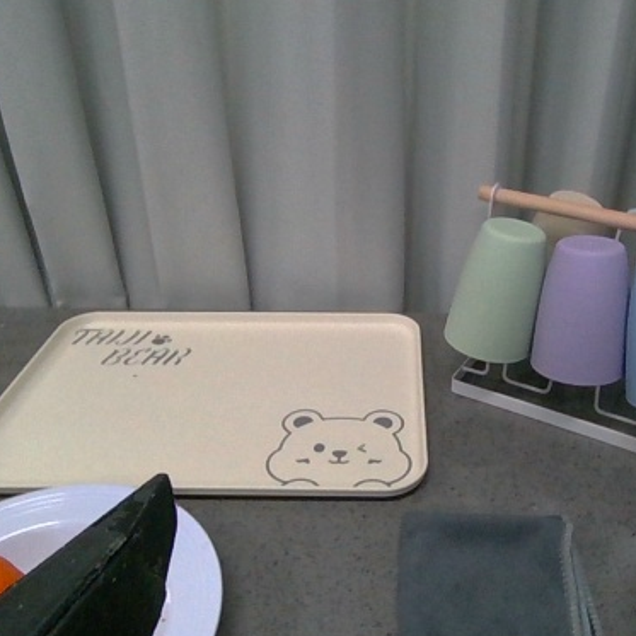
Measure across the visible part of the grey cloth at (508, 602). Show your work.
Physical span: about 12.4 cm
Edge pixels: (397, 600), (593, 605)
Apparent span = sqrt((593 - 397)^2 + (605 - 600)^2) = 196 px
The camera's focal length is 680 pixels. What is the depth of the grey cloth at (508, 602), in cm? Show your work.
Distance = focal length * physical span / apparent span = 680 * 12.4 / 196 = 43.0 cm
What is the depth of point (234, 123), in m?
0.688
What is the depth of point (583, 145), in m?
0.705
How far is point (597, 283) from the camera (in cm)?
53.0
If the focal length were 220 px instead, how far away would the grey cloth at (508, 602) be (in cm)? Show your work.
Distance = focal length * physical span / apparent span = 220 * 12.4 / 196 = 13.9 cm
